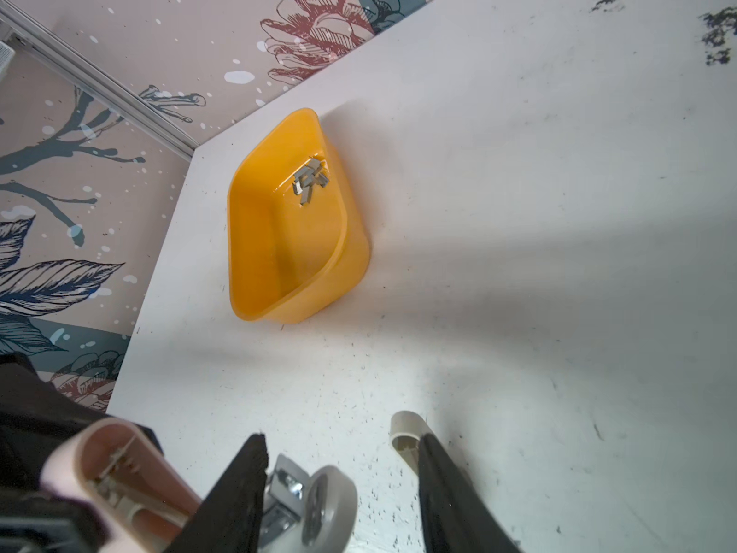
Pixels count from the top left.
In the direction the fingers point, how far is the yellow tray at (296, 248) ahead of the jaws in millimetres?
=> The yellow tray: 314 mm.
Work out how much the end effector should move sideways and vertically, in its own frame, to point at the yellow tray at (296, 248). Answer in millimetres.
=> Go 56 mm to the left and 70 mm down.
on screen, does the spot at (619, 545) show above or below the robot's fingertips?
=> The spot at (619, 545) appears below the robot's fingertips in the image.
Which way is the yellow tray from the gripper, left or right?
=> My answer: left.
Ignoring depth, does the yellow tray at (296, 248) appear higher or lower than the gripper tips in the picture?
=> The yellow tray at (296, 248) is higher in the picture.
